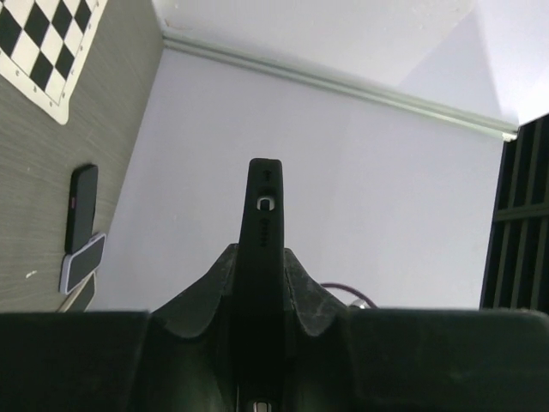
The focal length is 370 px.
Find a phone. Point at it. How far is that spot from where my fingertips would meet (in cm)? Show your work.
Where the fingertips would meet: at (255, 252), depth ~ 14.9 cm
Phone: at (85, 176), depth ~ 61.5 cm
Forward = object depth - fingertip depth = 61.5 - 14.9 = 46.6 cm
Right of the fingertips ~ -29.4 cm
Down from the fingertips ~ -6.9 cm
Straight-line distance = sqrt(forward**2 + right**2 + down**2) = sqrt(46.6**2 + (-29.4)**2 + (-6.9)**2) = 55.5 cm
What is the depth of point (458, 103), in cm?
93.1
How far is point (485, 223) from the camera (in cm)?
96.6
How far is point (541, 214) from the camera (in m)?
2.254
